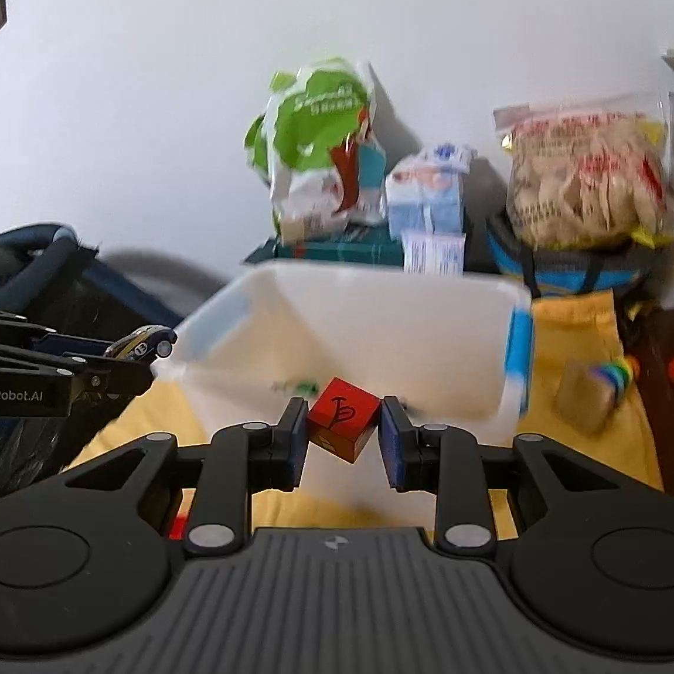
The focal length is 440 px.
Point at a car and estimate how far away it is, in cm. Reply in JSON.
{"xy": [143, 341], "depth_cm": 23.7}
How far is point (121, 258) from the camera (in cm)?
109.9
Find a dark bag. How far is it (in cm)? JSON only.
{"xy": [26, 288], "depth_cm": 52.4}
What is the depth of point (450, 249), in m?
0.558
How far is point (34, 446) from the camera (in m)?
0.601
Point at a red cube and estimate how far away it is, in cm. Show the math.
Pixel: (344, 421)
Edges: (314, 403), (371, 434)
Apparent size = sqrt((371 - 314)^2 + (434 - 403)^2) = 65 px
Real size ≈ 2.1 cm
Distance from the camera = focal length * real size / apparent size = 440 * 2.1 / 65 = 14.2 cm
